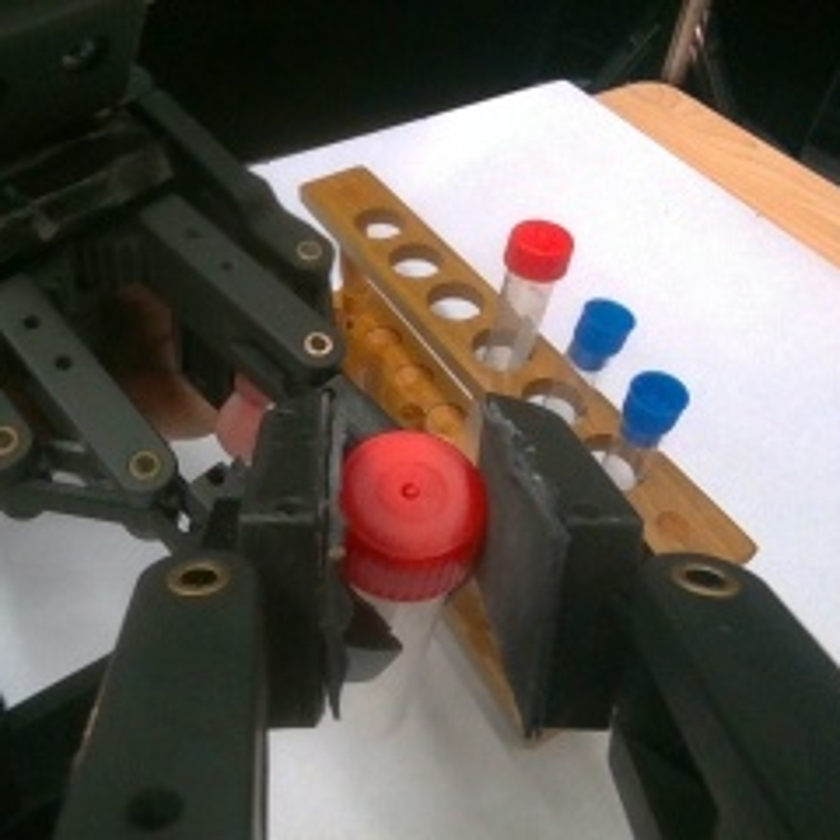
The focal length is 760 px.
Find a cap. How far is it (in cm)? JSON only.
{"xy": [411, 498], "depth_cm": 8.5}
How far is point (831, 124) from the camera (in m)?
1.349
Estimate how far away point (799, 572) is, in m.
0.310
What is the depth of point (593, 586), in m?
0.069
